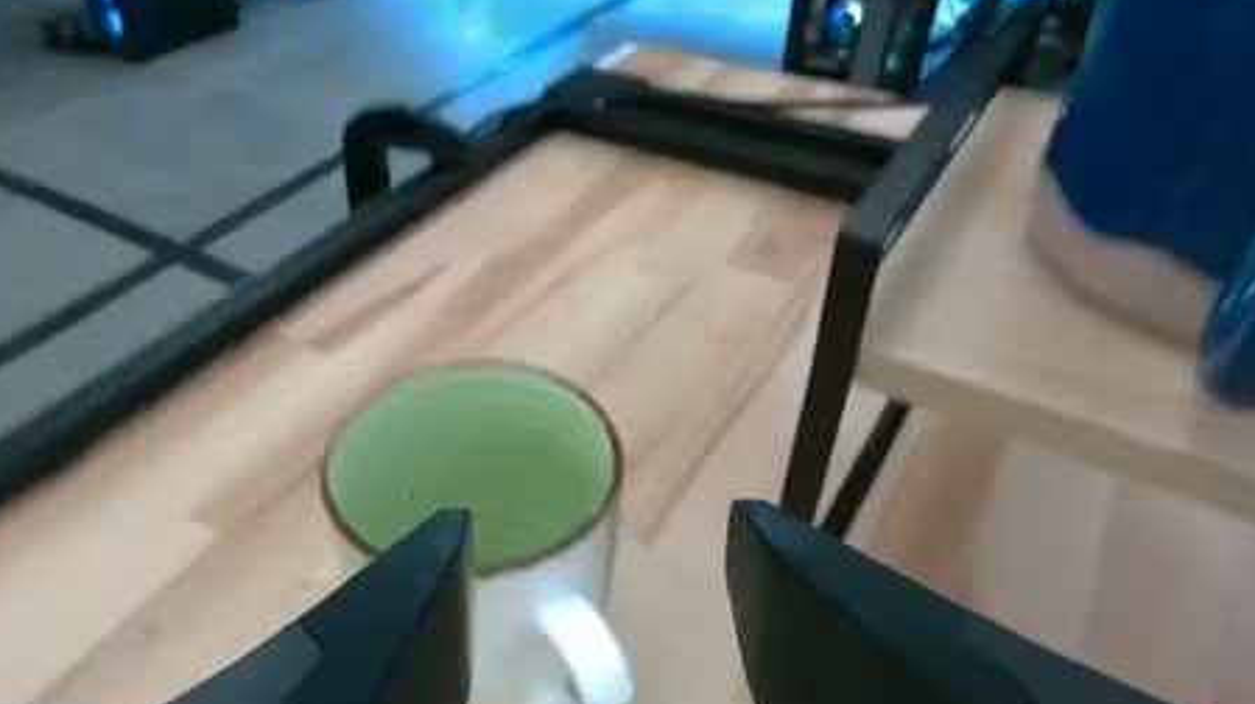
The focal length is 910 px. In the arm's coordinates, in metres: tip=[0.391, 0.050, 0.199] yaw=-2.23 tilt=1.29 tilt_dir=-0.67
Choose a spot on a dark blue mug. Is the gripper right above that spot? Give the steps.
Dark blue mug: at (1245, 141)
Where the gripper would land: below the image
Offset right in the image ≈ 0.150 m
Offset up in the image ≈ 0.111 m
Image right, in the arm's axes = (cos(yaw), sin(yaw)) = (cos(-2.23), sin(-2.23)) = (-0.612, -0.790)
Image up, in the arm's axes = (-sin(yaw), cos(yaw)) = (0.790, -0.612)
Move = offset right × image right + offset up × image up = 0.150 × (-0.612, -0.790) + 0.111 × (0.790, -0.612) = (-0.004, -0.186) m
New position = tip + move = (0.391, 0.050) + (-0.004, -0.186) = (0.387, -0.136) m
Distance to move = √((-0.004)² + (-0.186)²) = 0.186 m
Lined up (within 0.02 m)? 0.186 ≥ 0.02, so no
